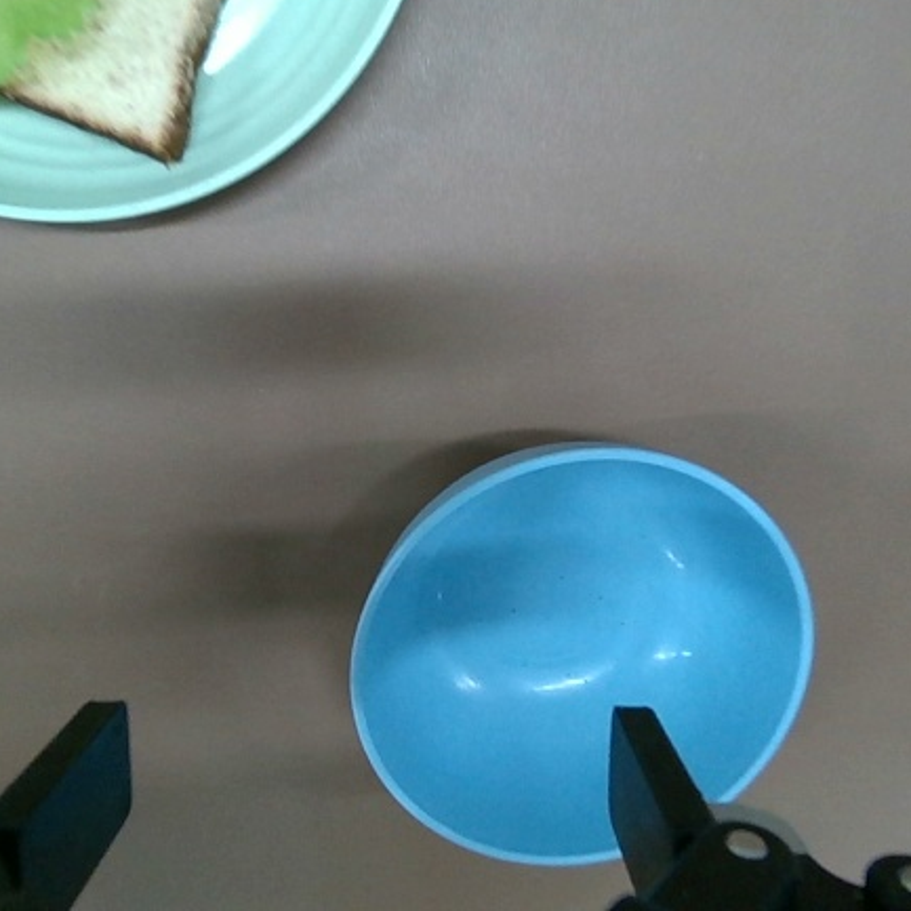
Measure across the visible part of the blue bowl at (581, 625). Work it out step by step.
Actual size ≈ 13.2 cm
Edge pixels: (367, 756), (788, 541)
Size in pixels = sqrt((788 - 367)^2 + (756 - 541)^2) = 473 px
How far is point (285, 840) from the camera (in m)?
0.300
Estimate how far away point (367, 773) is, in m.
0.295
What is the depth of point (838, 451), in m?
0.278
